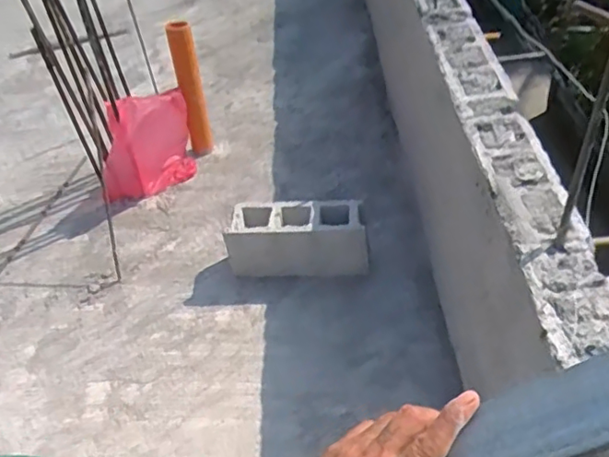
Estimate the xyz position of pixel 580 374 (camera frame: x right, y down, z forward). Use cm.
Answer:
(15.6, 8.3, 32.7)

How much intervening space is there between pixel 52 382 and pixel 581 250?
1.246 meters

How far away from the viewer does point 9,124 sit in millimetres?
2161

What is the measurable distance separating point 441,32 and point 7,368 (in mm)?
1358

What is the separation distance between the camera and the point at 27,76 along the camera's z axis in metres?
2.416

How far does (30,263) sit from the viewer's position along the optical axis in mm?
1728

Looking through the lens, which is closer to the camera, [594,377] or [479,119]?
[594,377]

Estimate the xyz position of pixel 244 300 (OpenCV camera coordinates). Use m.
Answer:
(-0.165, 0.200, 1.617)

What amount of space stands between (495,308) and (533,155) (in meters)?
0.420

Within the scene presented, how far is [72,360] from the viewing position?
149.5 centimetres

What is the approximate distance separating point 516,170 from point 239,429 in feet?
2.709

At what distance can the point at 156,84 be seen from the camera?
2.459 m

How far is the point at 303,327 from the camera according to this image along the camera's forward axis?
160.1 cm

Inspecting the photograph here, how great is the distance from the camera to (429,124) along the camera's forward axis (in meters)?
1.763

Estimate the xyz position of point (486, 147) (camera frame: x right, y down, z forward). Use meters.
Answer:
(0.327, -0.145, 1.044)

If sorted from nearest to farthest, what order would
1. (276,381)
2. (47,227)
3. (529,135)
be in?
(529,135) < (276,381) < (47,227)

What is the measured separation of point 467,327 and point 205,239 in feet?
2.730

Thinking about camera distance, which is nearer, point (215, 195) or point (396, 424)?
point (396, 424)

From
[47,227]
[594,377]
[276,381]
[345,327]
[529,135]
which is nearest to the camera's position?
[594,377]

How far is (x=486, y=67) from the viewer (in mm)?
1230

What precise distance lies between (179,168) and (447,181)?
0.928 meters

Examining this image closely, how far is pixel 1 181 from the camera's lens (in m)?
1.987

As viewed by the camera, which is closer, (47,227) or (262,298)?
(262,298)
